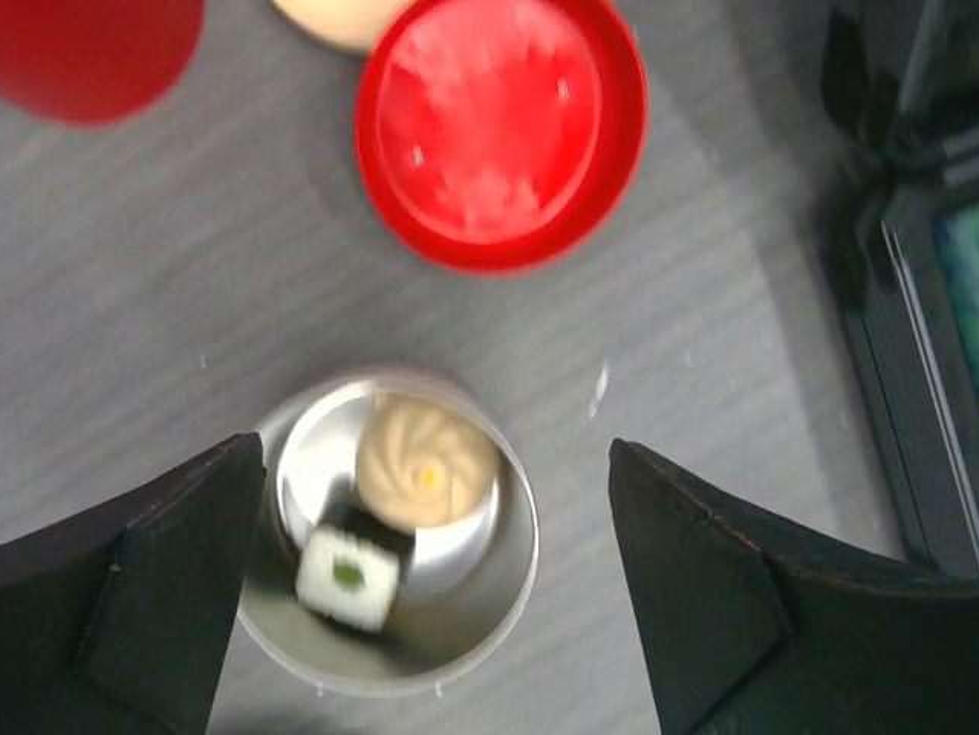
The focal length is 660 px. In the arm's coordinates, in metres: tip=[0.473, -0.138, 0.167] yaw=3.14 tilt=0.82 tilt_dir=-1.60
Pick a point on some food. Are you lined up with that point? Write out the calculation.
Food: pixel (429, 455)
Spot straight below the gripper: (432, 406)
Gap right in the image ≈ -0.001 m
Gap up in the image ≈ -0.021 m
Image right, in the arm's axes = (cos(yaw), sin(yaw)) = (cos(3.14), sin(3.14)) = (-1.000, 0.002)
Image up, in the arm's axes = (-sin(yaw), cos(yaw)) = (-0.002, -1.000)
Move = gap right × image right + gap up × image up = -0.001 × (-1.000, 0.002) + (-0.021) × (-0.002, -1.000) = (0.001, 0.021) m
New position = tip + move = (0.473, -0.138) + (0.001, 0.021) = (0.474, -0.117) m
Length of the move = √(0.001² + 0.021²) = 0.021 m
Lined up (within 0.02 m)? 0.021 ≥ 0.02, so no
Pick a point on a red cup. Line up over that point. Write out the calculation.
Red cup: pixel (500, 103)
Spot straight below the gripper: (432, 406)
Gap right in the image ≈ 0.028 m
Gap up in the image ≈ 0.116 m
Image right, in the arm's axes = (cos(yaw), sin(yaw)) = (cos(3.14), sin(3.14)) = (-1.000, 0.002)
Image up, in the arm's axes = (-sin(yaw), cos(yaw)) = (-0.002, -1.000)
Move = gap right × image right + gap up × image up = 0.028 × (-1.000, 0.002) + 0.116 × (-0.002, -1.000) = (-0.028, -0.116) m
New position = tip + move = (0.473, -0.138) + (-0.028, -0.116) = (0.445, -0.254) m
Length of the move = √((-0.028)² + (-0.116)²) = 0.119 m
Lined up already (within 0.02 m)? 0.119 ≥ 0.02, so no
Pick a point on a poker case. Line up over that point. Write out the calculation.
Poker case: pixel (924, 57)
Spot straight below the gripper: (432, 406)
Gap right in the image ≈ 0.155 m
Gap up in the image ≈ 0.112 m
Image right, in the arm's axes = (cos(yaw), sin(yaw)) = (cos(3.14), sin(3.14)) = (-1.000, 0.002)
Image up, in the arm's axes = (-sin(yaw), cos(yaw)) = (-0.002, -1.000)
Move = gap right × image right + gap up × image up = 0.155 × (-1.000, 0.002) + 0.112 × (-0.002, -1.000) = (-0.155, -0.112) m
New position = tip + move = (0.473, -0.138) + (-0.155, -0.112) = (0.318, -0.250) m
Length of the move = √((-0.155)² + (-0.112)²) = 0.191 m
Lined up already (within 0.02 m)? 0.191 ≥ 0.02, so no
